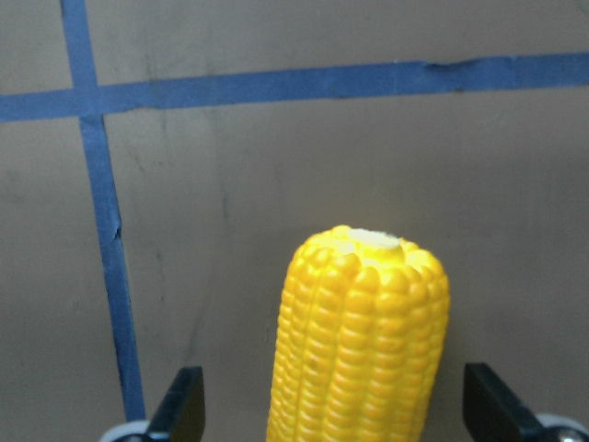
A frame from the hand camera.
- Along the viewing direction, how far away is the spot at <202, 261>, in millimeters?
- The distance from the camera to the spot at <202, 261> is 165 millimeters.
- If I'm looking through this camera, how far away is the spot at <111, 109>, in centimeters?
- Seen from the camera, the spot at <111, 109> lies at a depth of 15.8 centimeters.
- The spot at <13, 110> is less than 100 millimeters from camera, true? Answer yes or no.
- no
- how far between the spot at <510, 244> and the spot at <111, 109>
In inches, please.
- Taking depth into account, the spot at <510, 244> and the spot at <111, 109> are 5.9 inches apart.
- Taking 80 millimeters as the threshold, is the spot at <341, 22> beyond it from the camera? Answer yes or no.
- yes
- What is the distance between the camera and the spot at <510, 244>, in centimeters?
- Looking through the camera, the spot at <510, 244> is about 14.4 centimeters away.
